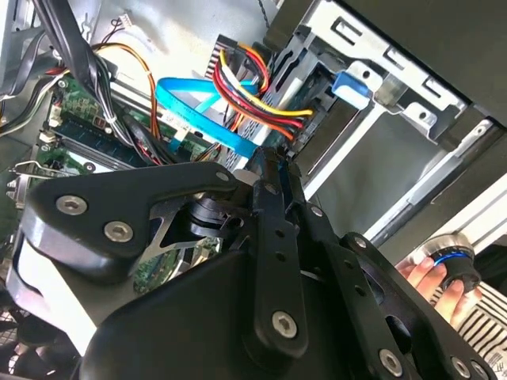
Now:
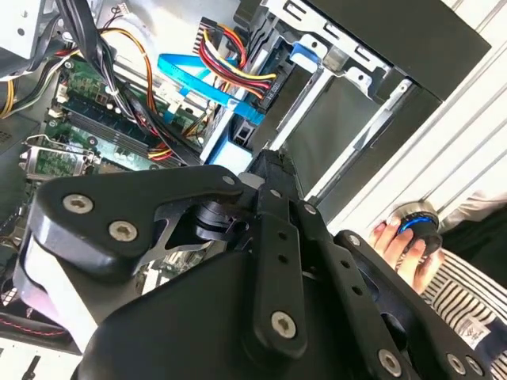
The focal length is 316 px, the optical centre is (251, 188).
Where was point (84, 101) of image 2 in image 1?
[80, 124]
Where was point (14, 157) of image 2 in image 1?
[2, 186]
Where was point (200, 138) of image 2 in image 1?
hidden
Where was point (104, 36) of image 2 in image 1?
[102, 53]
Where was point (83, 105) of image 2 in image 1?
[79, 129]
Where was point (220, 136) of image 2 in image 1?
hidden
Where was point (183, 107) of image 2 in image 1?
[192, 131]
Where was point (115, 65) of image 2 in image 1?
[115, 84]
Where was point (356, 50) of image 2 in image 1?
[425, 83]
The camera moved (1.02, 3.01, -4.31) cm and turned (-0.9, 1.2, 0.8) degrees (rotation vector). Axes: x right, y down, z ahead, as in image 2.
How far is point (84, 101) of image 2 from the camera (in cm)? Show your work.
In image 1: (80, 124)
Lens distortion: small
With the camera's turn undone = (80, 124) rotated by (0.9, -1.2, -0.8) degrees = (70, 121)
Disparity in y = 121 - 101 = 20 px
Pixels from centre = 121 - 188 = -67 px
Depth = (focal length * move down - pixels from centre * move ahead) / disparity = (316 * 3.01 - (-67) * (-4.31)) / 20 = (951.16 - 288.77) / 20 = 662.39 / 20 = 33.1 cm
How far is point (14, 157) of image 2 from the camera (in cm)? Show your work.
In image 1: (2, 186)
Lens distortion: small
With the camera's turn undone = (2, 186) rotated by (0.9, -1.2, -0.8) degrees = (-9, 185)
Disparity in y = 185 - 157 = 28 px
Pixels from centre = 185 - 188 = -3 px
Depth = (focal length * move down - pixels from centre * move ahead) / disparity = (316 * 3.01 - (-3) * (-4.31)) / 28 = (951.16 - 12.93) / 28 = 938.23 / 28 = 33.5 cm
